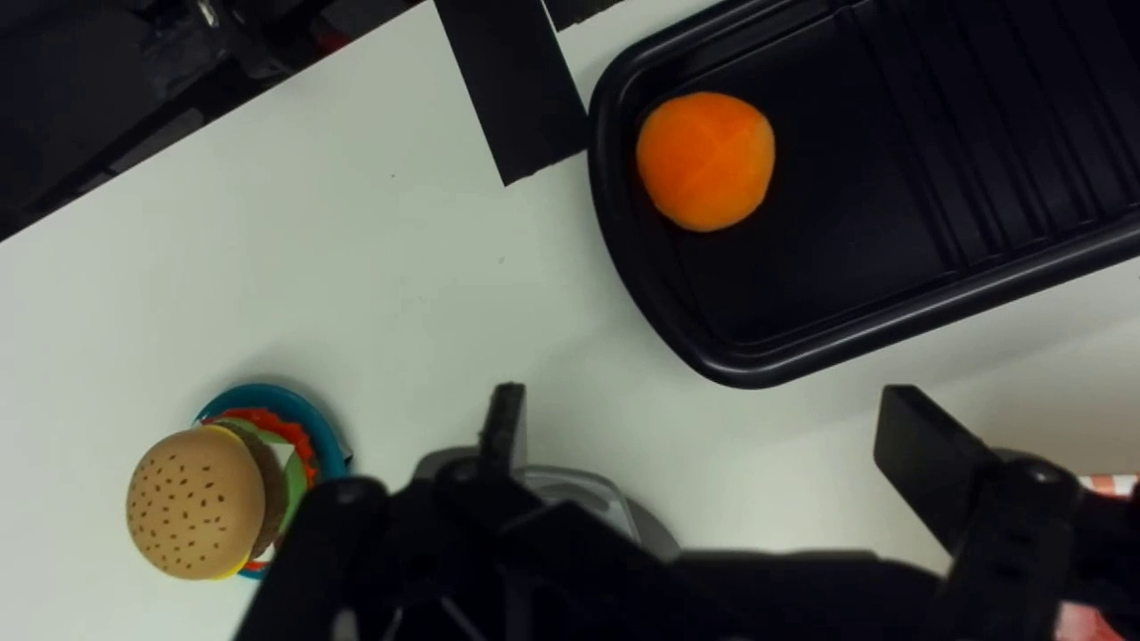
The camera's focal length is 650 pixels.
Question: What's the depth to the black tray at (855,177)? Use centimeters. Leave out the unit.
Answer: 28.1

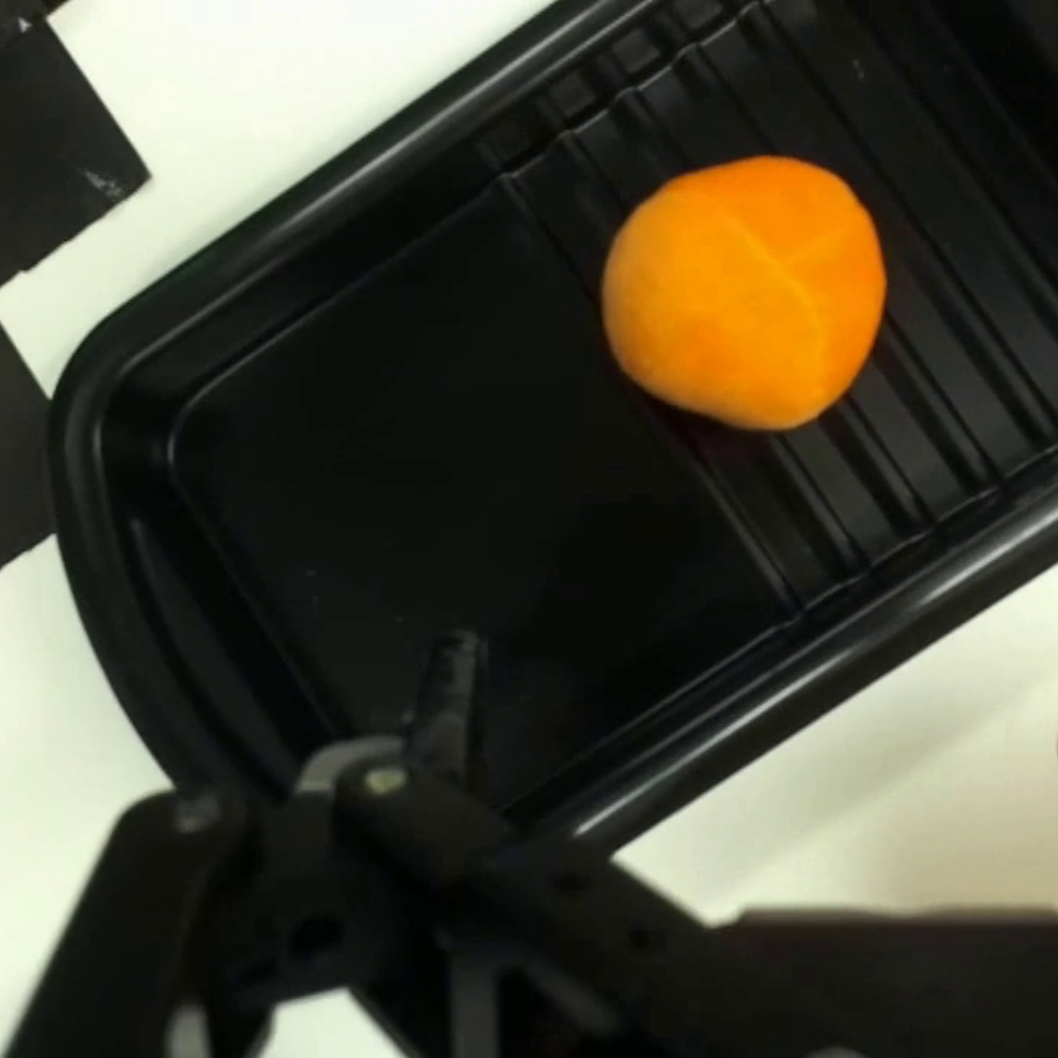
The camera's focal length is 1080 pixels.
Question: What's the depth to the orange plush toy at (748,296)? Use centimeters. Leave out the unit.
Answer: 20.2

